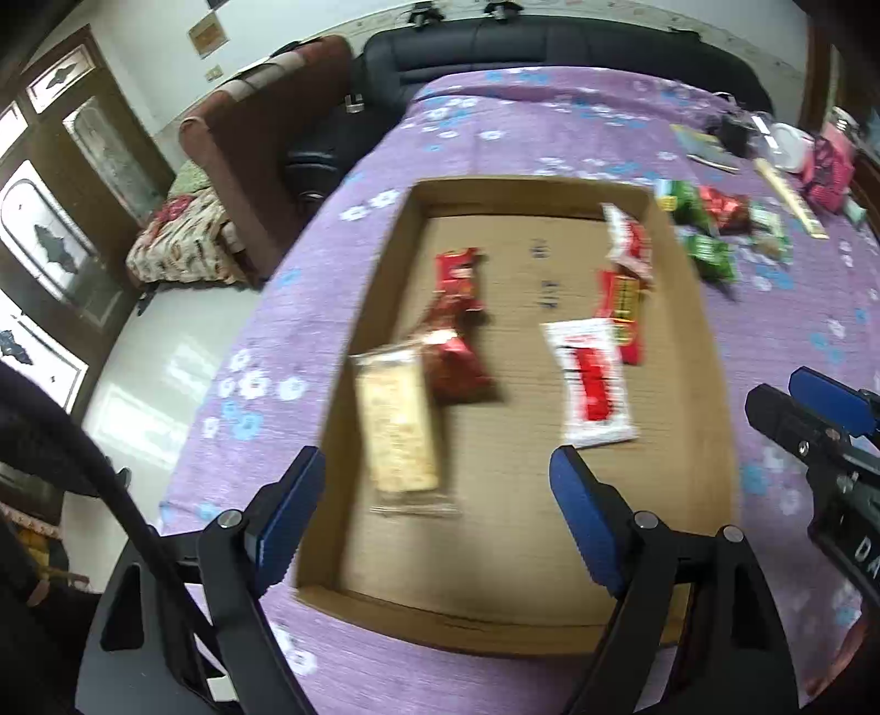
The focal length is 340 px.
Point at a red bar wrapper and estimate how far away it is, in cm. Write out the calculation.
Location: (456, 279)
Opposite edges: (436, 282), (474, 279)
Size in the image = √((474 − 436)² + (282 − 279)²) = 38 px
Real size ≈ 2.5 cm
Distance from the camera = focal length × real size / size in the image = 340 × 2.5 / 38 = 22.4 cm
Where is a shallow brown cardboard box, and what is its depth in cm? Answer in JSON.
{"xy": [493, 579], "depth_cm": 14.1}
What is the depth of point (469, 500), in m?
0.163
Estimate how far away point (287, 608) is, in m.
0.144
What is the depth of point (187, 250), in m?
1.282
